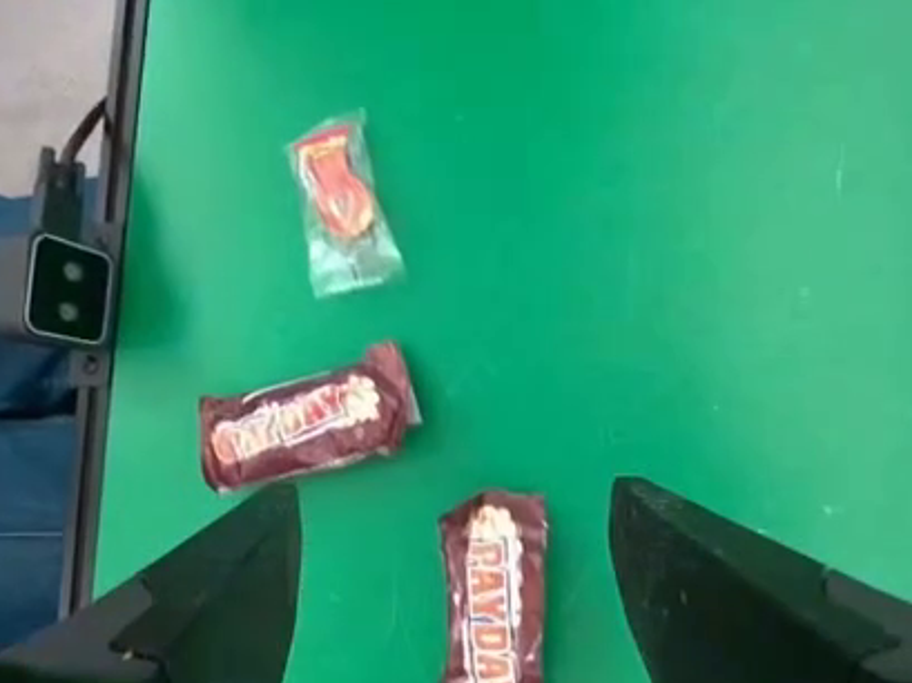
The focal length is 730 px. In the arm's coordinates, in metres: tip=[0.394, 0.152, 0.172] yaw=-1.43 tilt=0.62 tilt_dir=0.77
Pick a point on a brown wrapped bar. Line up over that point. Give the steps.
Brown wrapped bar: at (484, 626)
Going straight down, the gripper lands at: (589, 509)
Offset right in the image: about -0.033 m
Offset up in the image: about -0.039 m
Image right, in the arm's axes = (cos(yaw), sin(yaw)) = (cos(-1.43), sin(-1.43)) = (0.140, -0.990)
Image up, in the arm's axes = (-sin(yaw), cos(yaw)) = (0.990, 0.140)
Move = offset right * image right + offset up * image up = -0.033 * (0.140, -0.990) + (-0.039) * (0.990, 0.140) = (-0.043, 0.027) m
New position = tip + move = (0.394, 0.152) + (-0.043, 0.027) = (0.351, 0.179) m
Length of the move = sqrt((-0.043)^2 + 0.027^2) = 0.051 m
Lined up to begin with (within 0.02 m)? 0.051 >= 0.02, so no
